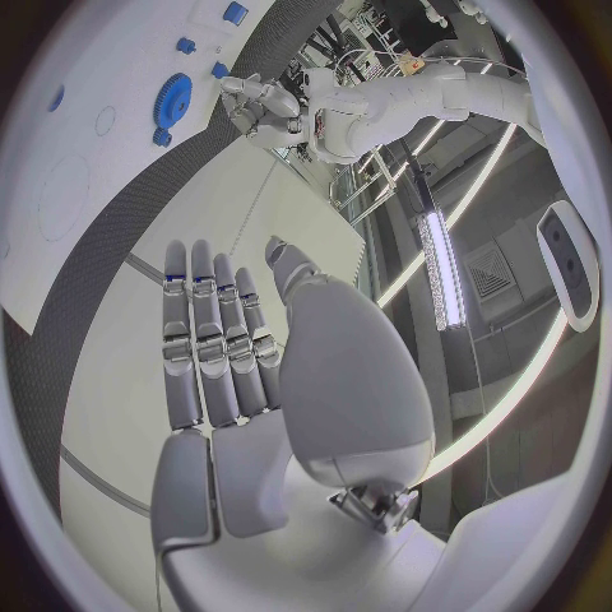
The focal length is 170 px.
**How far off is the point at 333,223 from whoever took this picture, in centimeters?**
137 centimeters.

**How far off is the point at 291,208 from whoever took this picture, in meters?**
About 1.22 meters.

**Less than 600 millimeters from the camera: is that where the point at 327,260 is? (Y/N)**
N

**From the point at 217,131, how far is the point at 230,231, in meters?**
Best guess: 0.78 meters.

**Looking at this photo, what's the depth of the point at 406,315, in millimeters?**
Around 2542 millimeters.

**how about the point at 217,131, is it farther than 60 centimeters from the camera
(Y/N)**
N

